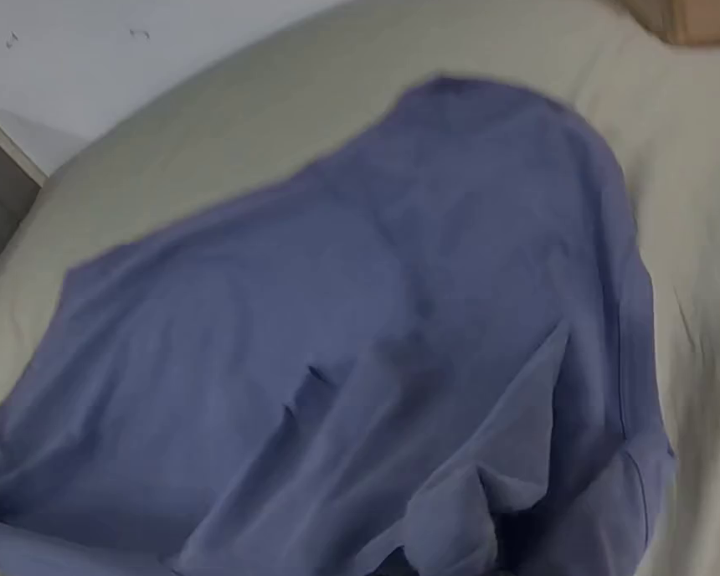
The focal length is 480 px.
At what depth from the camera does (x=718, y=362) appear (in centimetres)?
19.4

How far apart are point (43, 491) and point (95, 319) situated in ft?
0.591

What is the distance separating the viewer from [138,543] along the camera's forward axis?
26.5cm

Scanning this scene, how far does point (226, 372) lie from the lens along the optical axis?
0.324m

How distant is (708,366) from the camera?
0.195 metres

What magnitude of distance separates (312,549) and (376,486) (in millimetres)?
47

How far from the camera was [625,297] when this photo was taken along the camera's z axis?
221mm

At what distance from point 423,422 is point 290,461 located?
8.1 cm

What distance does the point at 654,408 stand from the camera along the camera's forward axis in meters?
0.185

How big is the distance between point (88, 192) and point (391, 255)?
80.0 centimetres

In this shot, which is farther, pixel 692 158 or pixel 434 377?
pixel 692 158

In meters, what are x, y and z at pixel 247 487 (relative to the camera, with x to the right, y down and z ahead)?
(-0.067, 0.111, 0.253)

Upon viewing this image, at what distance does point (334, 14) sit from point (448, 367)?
872mm

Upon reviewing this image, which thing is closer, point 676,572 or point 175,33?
point 676,572

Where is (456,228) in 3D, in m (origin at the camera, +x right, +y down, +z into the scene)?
(0.061, -0.039, 0.302)

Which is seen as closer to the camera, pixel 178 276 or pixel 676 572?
pixel 676 572

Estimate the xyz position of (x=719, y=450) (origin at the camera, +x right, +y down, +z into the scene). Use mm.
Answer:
(165, 72, 168)

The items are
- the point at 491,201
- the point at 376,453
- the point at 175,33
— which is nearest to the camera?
the point at 376,453

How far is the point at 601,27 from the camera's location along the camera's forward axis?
0.456 meters

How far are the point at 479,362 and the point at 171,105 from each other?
0.974m

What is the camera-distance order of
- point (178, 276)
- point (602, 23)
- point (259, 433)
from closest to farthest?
point (259, 433) < point (178, 276) < point (602, 23)

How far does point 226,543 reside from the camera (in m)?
0.237

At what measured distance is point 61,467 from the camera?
34.2cm
